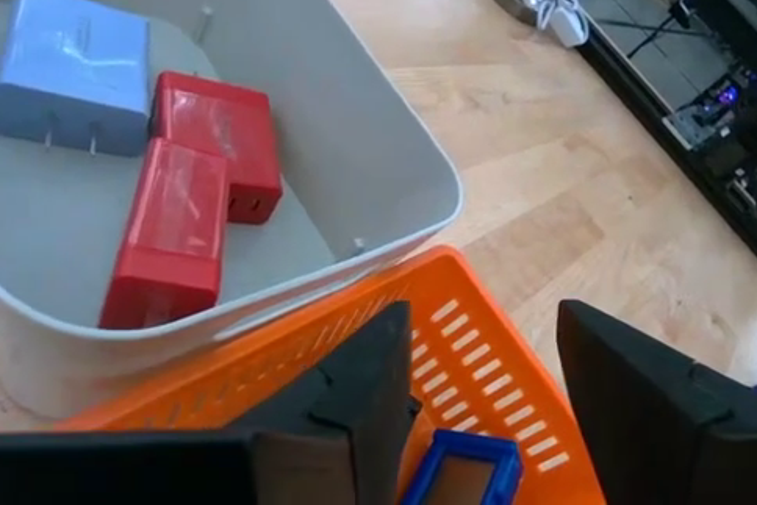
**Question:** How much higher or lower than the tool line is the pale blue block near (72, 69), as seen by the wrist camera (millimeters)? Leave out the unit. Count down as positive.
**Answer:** -48

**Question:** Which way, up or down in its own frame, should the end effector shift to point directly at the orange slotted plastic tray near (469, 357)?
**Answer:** down

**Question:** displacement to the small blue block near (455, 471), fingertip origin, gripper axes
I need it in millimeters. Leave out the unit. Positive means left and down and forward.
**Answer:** (+2, +103, +59)

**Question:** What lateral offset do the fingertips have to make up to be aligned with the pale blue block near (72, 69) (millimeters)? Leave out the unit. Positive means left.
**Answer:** +144

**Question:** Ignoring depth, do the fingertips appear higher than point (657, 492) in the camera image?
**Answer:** yes

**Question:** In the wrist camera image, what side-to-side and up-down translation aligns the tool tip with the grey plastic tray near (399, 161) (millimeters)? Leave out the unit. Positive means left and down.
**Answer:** (+25, -11)

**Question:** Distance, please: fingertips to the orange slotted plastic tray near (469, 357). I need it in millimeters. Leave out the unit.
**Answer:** 99

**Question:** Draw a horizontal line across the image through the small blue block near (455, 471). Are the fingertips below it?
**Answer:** no

